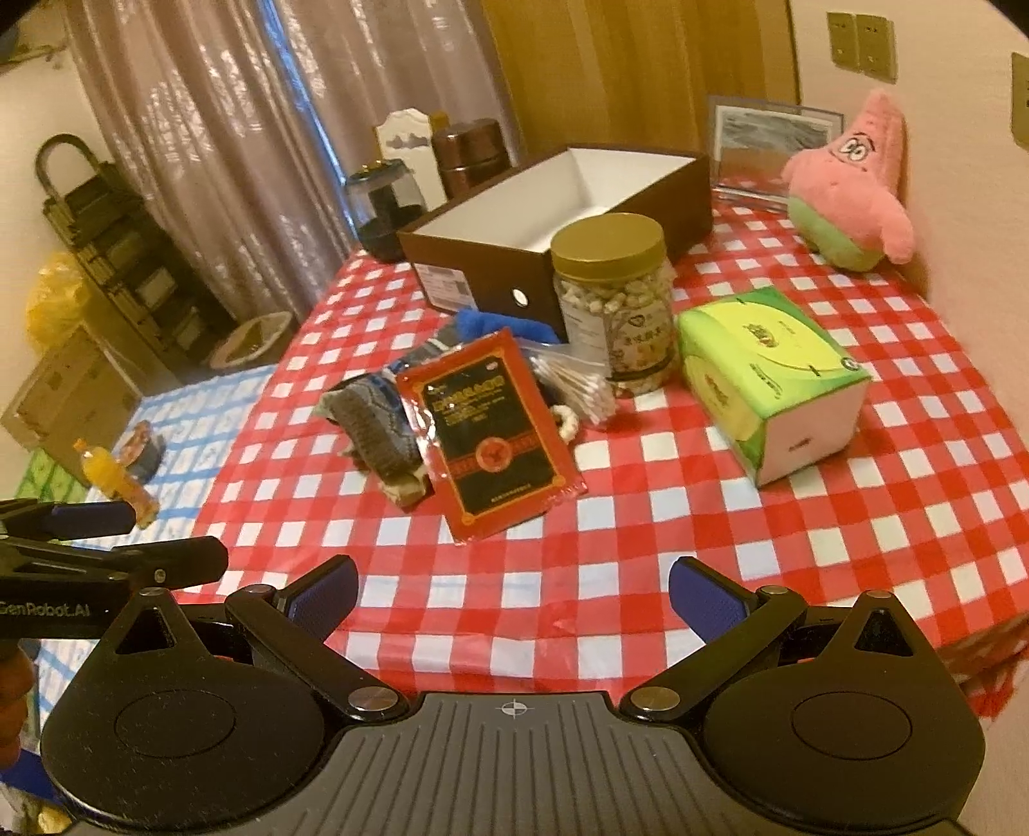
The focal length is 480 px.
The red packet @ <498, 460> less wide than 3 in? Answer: nope
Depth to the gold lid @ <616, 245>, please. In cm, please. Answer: 33.5
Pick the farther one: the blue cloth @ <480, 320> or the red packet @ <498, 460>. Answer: blue cloth
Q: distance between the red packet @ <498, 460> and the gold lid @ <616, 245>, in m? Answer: 0.189
